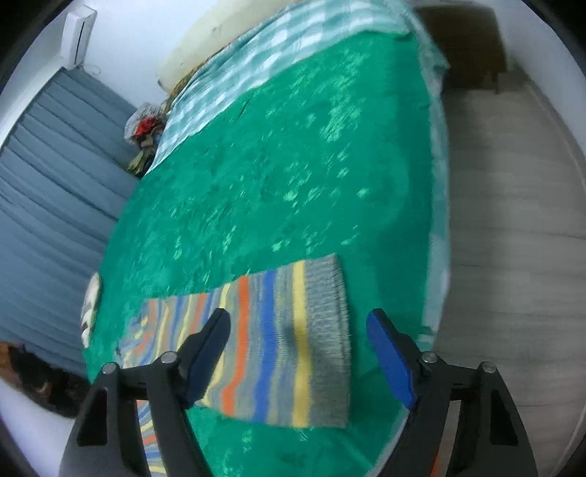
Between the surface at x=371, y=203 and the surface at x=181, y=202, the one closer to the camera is the surface at x=371, y=203.
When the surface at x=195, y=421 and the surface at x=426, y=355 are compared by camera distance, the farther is the surface at x=195, y=421.
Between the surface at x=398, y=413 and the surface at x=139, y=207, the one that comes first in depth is the surface at x=398, y=413.
